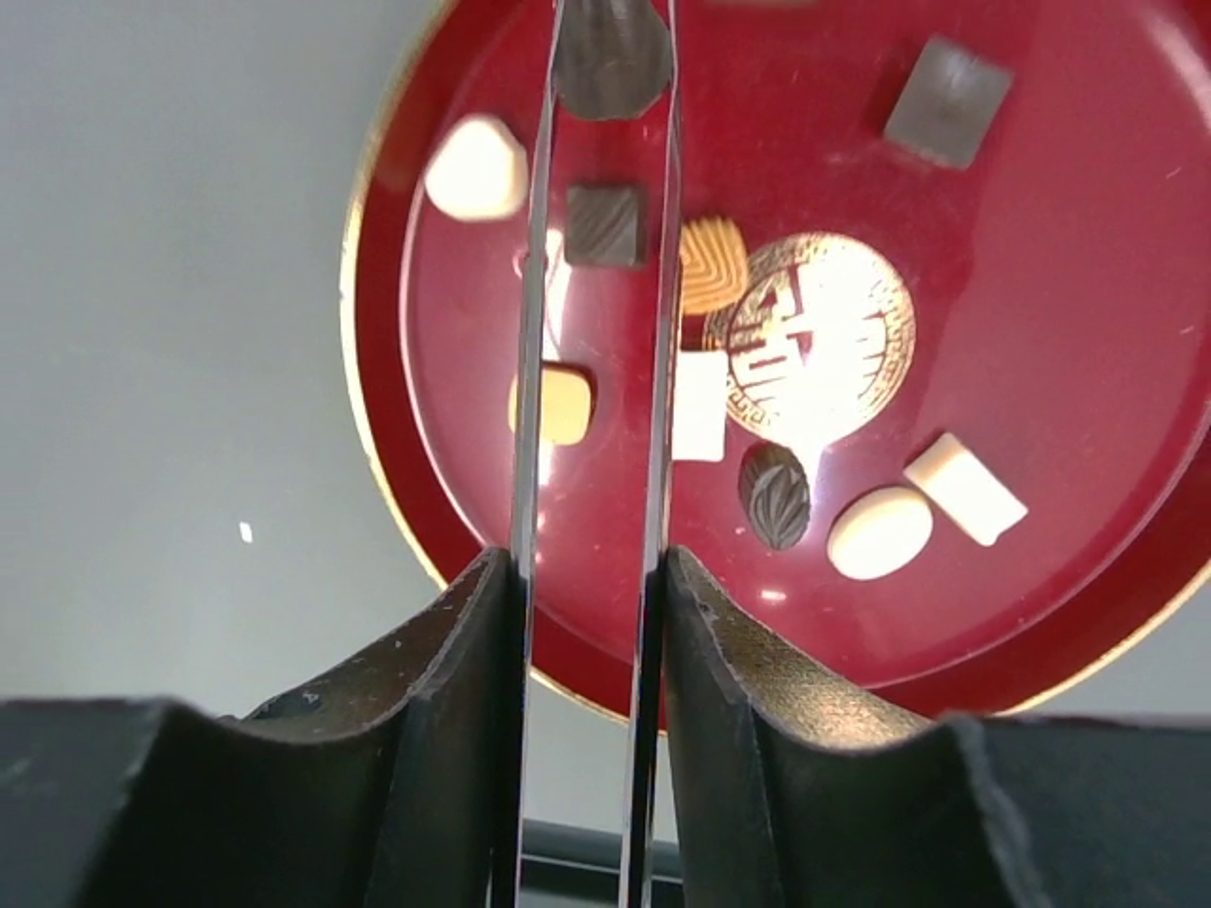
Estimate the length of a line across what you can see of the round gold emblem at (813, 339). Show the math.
Real span ≈ 7.2 cm
Endpoints: (749, 429), (875, 252)
Span in pixels = √((875 - 749)² + (429 - 252)²) = 217 px
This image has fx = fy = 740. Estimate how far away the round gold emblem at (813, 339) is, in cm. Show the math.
Distance from the camera = focal length × real span / span in pixels = 740 × 7.2 / 217 = 24.6 cm
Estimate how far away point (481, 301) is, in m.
0.256
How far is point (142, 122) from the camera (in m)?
0.248
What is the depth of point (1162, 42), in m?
0.217
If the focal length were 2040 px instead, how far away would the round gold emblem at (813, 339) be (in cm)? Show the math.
Distance from the camera = focal length × real span / span in pixels = 2040 × 7.2 / 217 = 67.7 cm
